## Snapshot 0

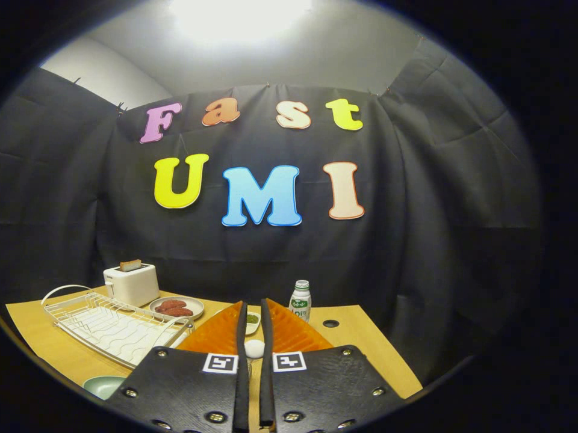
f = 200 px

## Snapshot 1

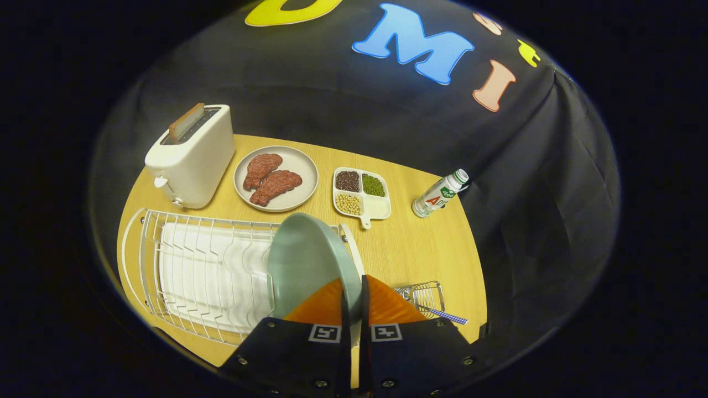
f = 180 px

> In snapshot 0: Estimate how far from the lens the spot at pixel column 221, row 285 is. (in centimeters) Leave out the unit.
78.1
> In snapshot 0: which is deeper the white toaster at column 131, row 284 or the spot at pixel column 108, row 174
spot at pixel column 108, row 174
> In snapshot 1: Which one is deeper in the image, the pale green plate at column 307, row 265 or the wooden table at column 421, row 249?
wooden table
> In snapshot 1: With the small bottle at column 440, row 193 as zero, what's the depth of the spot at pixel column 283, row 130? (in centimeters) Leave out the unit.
9.2
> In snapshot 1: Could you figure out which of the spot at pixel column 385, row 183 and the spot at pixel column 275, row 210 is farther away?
spot at pixel column 385, row 183
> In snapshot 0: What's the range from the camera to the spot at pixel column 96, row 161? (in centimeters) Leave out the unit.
67.6
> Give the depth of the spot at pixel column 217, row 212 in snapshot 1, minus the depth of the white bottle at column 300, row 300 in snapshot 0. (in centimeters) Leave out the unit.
-15.5
